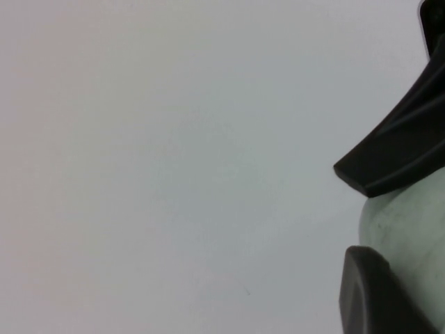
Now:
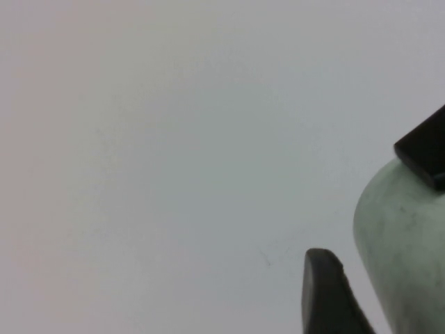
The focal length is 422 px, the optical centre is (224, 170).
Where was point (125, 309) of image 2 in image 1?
out of view
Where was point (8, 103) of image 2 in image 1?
out of view
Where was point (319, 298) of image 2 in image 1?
on the gripper
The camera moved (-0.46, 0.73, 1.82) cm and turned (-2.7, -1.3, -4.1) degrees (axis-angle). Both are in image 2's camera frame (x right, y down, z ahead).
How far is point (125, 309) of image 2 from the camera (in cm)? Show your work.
In image 1: out of view, so can't triangulate
Depth by eye ≈ 50.6 cm
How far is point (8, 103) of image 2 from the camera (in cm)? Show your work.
In image 1: out of view, so can't triangulate
Depth by eye ≈ 45.9 cm
